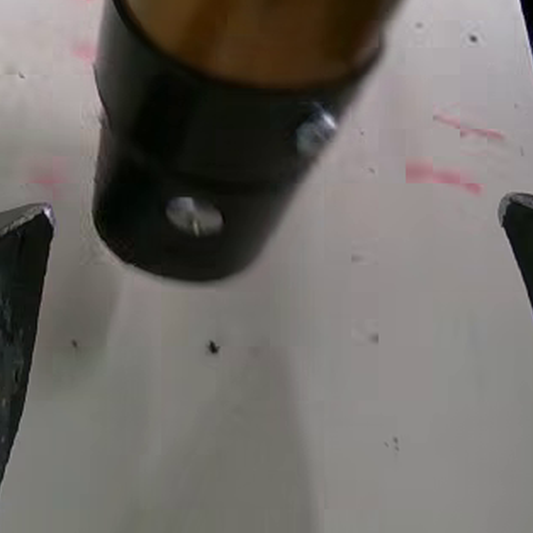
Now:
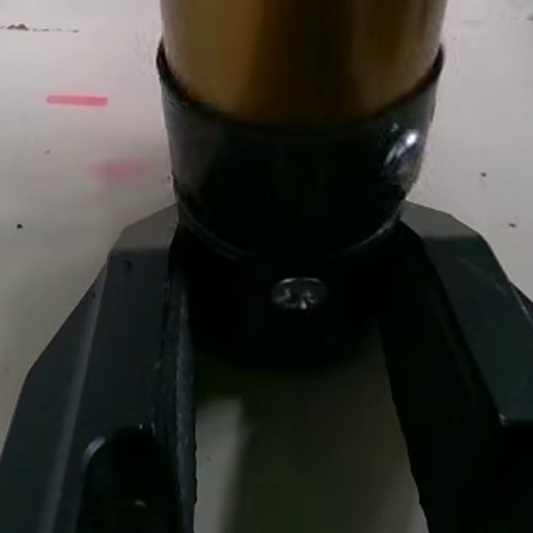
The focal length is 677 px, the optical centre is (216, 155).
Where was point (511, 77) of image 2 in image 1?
[393, 62]
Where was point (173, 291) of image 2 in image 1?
on the gripper
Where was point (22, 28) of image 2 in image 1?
out of view
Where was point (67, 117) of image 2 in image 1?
out of view
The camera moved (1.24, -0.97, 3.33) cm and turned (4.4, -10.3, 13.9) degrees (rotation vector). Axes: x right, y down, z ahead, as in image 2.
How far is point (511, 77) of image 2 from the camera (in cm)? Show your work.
In image 1: (393, 62)
Lens distortion: small
Corrected for the turn = (393, 62) rotated by (-4.4, 10.3, -13.9) degrees = (504, 53)
Shift in y = 53 - 77 = -24 px
Pixels from centre = 53 - 155 = -102 px
Depth = (focal length · move down - pixels from centre · move ahead) / shift = (677 · (-0.97) - (-102) · 3.33) / (-24) = (-656.69 - (-339.66)) / (-24) = -317.03 / (-24) = 13.2 cm
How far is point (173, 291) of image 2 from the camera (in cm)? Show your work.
In image 1: it moves with the camera, so can't triangulate
Depth ≈ 7.2 cm
